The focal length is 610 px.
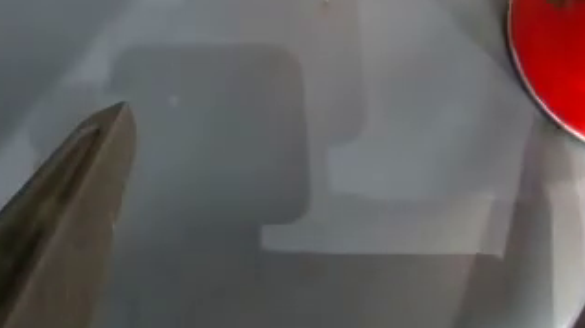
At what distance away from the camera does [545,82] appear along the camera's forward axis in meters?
0.141

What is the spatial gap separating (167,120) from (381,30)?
0.061 metres

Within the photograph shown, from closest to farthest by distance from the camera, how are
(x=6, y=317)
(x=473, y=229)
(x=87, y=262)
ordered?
(x=6, y=317) → (x=87, y=262) → (x=473, y=229)

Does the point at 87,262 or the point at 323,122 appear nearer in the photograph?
the point at 87,262

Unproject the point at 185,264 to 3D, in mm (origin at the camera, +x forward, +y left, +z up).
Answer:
(146, 25, -24)

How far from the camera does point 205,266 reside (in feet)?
0.478

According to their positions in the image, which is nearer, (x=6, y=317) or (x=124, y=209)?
(x=6, y=317)

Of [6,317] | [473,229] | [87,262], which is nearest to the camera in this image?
[6,317]

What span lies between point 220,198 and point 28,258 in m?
0.064

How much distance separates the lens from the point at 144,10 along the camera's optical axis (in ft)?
0.551

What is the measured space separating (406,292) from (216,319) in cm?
4.4

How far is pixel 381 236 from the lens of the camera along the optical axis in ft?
0.470

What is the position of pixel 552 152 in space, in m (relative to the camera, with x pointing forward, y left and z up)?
(0.144, -0.064, 0.003)

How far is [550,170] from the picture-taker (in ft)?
0.469

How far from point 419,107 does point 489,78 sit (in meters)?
0.020

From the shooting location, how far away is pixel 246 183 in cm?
15.1

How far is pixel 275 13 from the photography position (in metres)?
0.164

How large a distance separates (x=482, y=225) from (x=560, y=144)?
0.028 m

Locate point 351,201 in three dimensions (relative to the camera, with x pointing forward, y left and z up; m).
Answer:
(0.146, -0.015, -0.009)

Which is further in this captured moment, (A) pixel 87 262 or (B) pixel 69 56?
(B) pixel 69 56

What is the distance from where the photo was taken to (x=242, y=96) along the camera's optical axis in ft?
0.517

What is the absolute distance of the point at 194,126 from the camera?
156 millimetres

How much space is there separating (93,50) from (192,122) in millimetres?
36
